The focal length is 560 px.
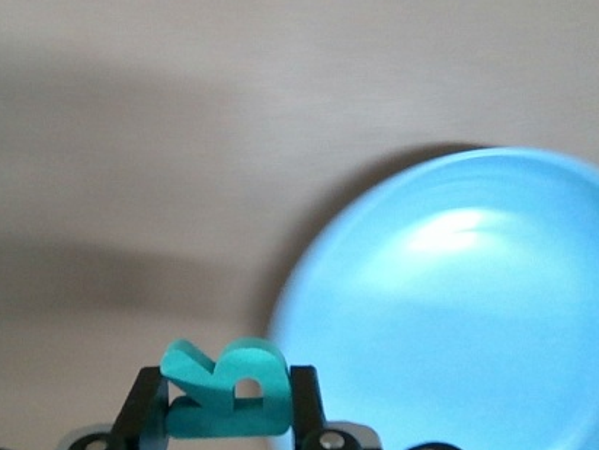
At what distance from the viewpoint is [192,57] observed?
233mm

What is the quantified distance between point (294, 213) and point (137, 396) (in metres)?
0.128

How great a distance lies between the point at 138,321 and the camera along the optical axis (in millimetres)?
249

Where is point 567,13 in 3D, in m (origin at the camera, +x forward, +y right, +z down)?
(0.263, 0.125, -0.098)

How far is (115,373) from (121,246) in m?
0.058

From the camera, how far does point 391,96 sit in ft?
0.831

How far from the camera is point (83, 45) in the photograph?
22.3cm

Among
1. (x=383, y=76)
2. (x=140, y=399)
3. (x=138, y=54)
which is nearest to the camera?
(x=140, y=399)

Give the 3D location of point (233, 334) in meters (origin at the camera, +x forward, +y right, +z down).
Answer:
(0.259, -0.031, 0.049)

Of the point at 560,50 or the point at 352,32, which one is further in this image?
the point at 560,50

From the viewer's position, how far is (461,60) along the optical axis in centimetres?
25.6

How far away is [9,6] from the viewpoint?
0.215m

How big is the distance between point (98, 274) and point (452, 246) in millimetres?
161

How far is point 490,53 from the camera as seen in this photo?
259mm

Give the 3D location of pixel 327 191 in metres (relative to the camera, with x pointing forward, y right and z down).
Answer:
(0.255, 0.012, -0.015)

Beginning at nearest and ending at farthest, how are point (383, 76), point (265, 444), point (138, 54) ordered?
point (138, 54) < point (383, 76) < point (265, 444)

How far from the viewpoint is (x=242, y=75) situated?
238 mm

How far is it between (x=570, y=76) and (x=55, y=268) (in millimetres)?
251

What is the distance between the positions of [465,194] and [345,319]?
0.079m

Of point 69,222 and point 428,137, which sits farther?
point 428,137

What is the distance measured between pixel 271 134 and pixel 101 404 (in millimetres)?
143

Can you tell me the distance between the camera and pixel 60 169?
231 mm

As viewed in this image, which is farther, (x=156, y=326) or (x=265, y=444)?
(x=265, y=444)
